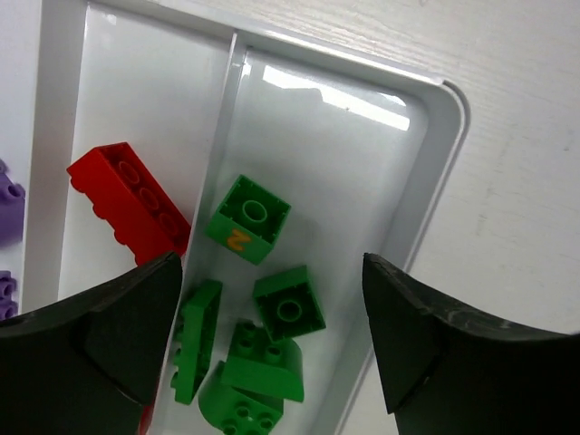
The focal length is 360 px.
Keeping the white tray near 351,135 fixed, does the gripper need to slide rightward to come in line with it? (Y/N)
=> Y.
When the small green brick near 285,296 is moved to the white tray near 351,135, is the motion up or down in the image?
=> up
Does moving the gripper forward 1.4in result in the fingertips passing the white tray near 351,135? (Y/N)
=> N.
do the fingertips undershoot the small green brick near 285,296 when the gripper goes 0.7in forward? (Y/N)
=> N.
